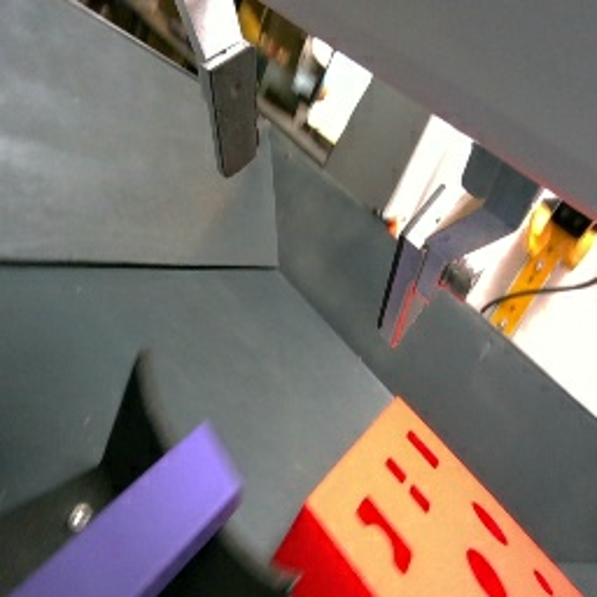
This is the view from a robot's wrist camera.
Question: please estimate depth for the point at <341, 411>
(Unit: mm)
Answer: The depth is 438 millimeters.

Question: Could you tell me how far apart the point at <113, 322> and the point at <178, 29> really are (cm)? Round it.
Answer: Around 222 centimeters, point to point.

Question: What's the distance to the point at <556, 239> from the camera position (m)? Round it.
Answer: I'd say 0.51 meters.

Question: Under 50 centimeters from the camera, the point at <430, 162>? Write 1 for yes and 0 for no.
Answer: 0

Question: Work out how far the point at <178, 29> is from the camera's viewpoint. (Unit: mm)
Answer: 2115 millimeters or so.

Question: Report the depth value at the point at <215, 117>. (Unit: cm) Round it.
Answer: Roughly 16 centimeters.

